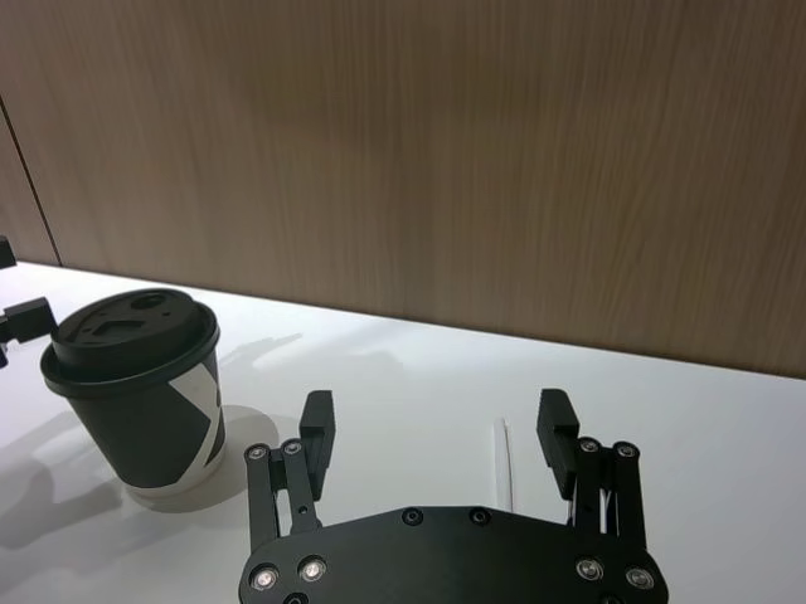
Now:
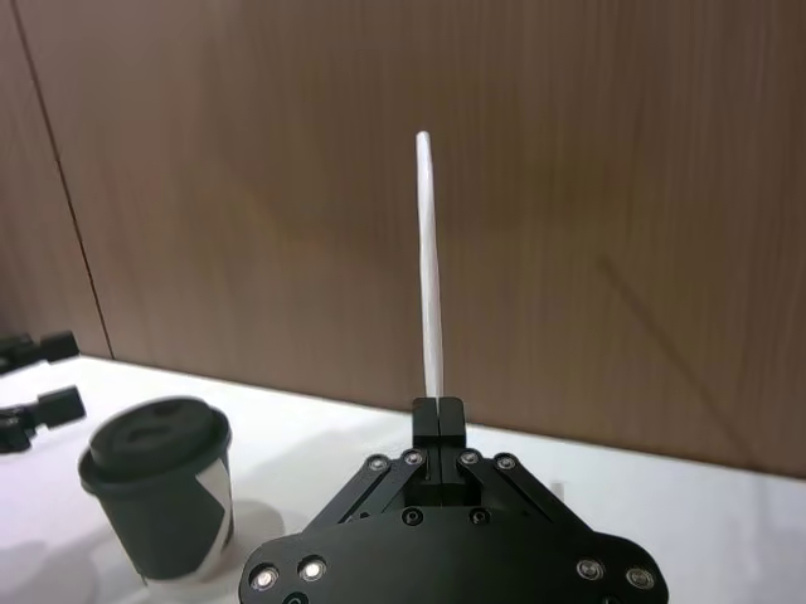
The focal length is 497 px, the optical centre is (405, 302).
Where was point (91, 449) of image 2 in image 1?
[53, 344]
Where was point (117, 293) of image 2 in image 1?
[63, 193]
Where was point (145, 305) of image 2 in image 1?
[97, 206]
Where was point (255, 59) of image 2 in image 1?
out of view
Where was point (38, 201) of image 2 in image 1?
out of view
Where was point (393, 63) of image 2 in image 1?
out of view
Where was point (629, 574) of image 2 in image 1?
on the gripper
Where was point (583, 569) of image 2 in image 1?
on the gripper
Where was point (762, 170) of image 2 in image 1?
out of view
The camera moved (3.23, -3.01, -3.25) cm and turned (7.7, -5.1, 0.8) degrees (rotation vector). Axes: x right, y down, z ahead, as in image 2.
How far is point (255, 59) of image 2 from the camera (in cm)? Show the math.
Match in image 1: out of view, so can't triangulate
Depth by eye: about 42.9 cm
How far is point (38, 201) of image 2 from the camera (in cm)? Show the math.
Match in image 1: out of view, so can't triangulate
Depth by eye: about 61.3 cm
